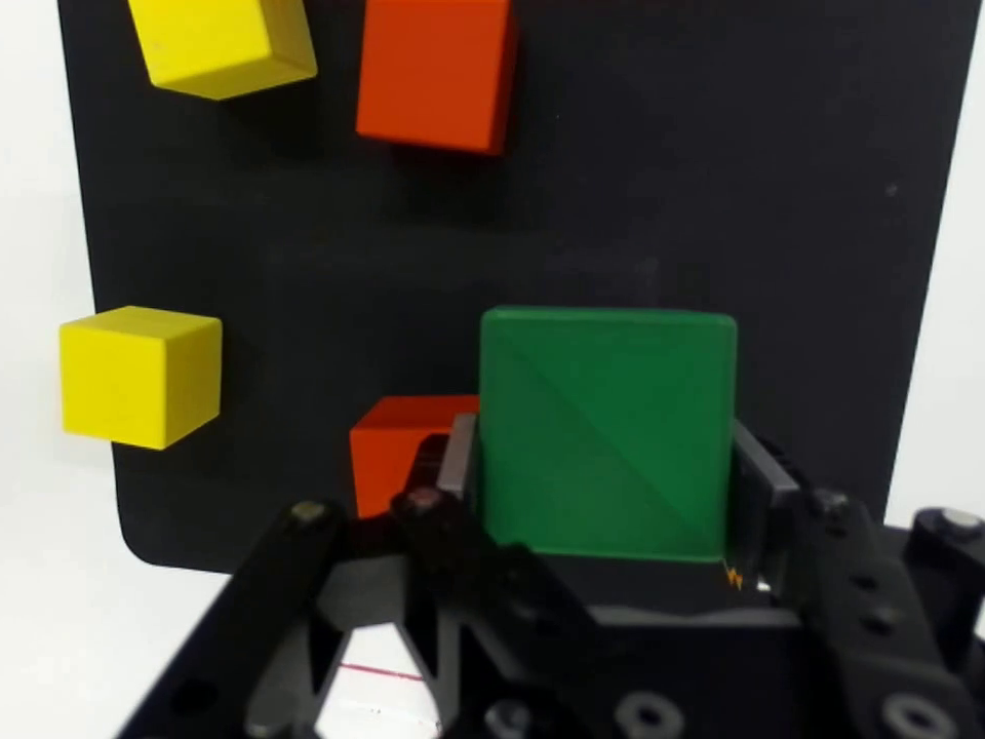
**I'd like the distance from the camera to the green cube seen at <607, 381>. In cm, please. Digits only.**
15.4

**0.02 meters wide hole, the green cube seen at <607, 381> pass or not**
No.

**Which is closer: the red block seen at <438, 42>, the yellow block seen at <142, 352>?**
red block

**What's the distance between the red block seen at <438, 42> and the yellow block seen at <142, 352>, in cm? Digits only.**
16.7

